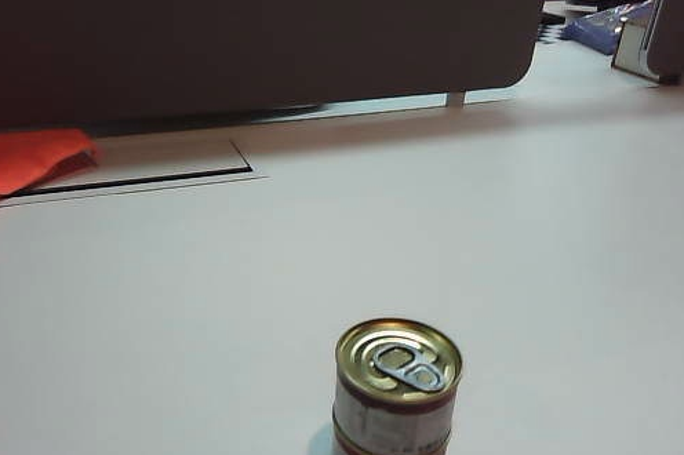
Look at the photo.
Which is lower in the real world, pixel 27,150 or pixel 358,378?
pixel 27,150
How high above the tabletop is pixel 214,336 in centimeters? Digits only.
0.0
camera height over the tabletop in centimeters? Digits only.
24.5
